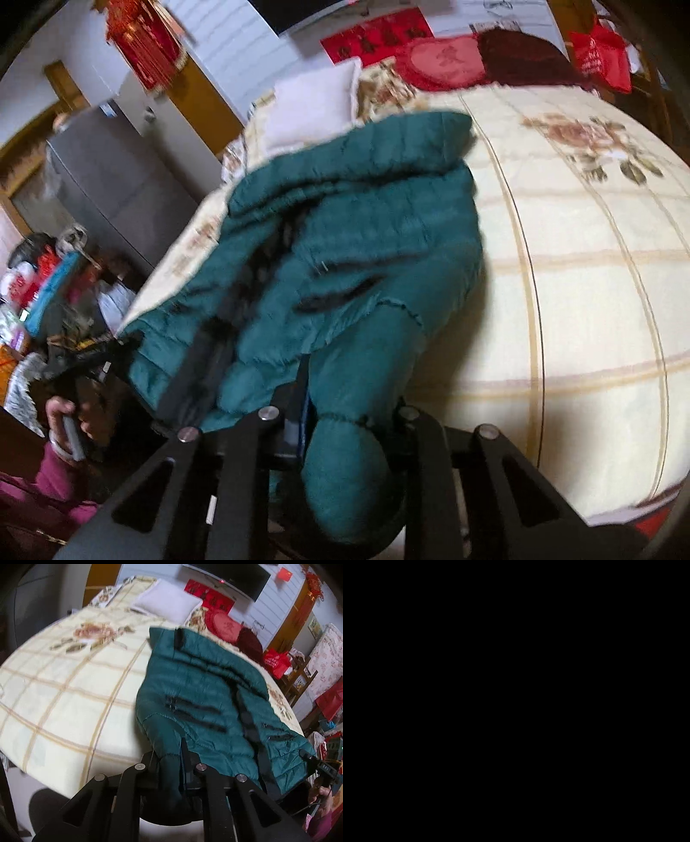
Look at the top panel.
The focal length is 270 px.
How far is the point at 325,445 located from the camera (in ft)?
0.218

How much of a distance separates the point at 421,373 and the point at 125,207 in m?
1.611

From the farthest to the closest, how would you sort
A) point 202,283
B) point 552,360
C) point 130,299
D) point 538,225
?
point 130,299 > point 202,283 > point 538,225 > point 552,360

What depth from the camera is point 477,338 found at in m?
0.153

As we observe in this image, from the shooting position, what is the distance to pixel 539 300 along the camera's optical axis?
0.140 m

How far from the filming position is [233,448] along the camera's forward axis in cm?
6.1

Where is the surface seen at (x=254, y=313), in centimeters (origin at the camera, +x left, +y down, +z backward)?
(7.4, 1.8, -24.1)

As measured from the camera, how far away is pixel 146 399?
23.3cm

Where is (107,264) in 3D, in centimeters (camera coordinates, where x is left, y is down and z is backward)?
(134.5, -17.7, -113.9)

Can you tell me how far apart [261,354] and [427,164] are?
0.257m

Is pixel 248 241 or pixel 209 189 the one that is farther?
pixel 209 189

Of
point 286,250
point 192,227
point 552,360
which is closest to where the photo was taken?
point 552,360

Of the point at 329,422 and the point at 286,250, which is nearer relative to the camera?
the point at 329,422

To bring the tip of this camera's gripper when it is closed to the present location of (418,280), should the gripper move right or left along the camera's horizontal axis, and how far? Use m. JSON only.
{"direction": "right", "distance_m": 0.039}

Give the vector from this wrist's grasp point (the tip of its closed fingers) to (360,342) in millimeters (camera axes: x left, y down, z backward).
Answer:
(-9, -18, 29)

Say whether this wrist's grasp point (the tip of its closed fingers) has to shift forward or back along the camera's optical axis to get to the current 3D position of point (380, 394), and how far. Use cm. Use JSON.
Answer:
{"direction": "back", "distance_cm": 4.8}

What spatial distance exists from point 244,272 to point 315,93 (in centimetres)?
85.2

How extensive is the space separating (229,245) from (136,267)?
131.2 cm

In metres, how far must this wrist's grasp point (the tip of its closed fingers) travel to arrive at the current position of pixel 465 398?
0.081

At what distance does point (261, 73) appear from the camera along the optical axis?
96.7 cm

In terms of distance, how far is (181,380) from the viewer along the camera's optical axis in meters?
0.214

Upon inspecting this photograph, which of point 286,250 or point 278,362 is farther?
point 286,250

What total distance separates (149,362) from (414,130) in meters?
0.445

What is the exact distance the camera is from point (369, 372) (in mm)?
87

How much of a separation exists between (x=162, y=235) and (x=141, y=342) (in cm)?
131.9

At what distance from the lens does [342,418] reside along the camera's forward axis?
73mm

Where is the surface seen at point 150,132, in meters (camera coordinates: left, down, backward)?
(1.362, -1.206, -1.330)
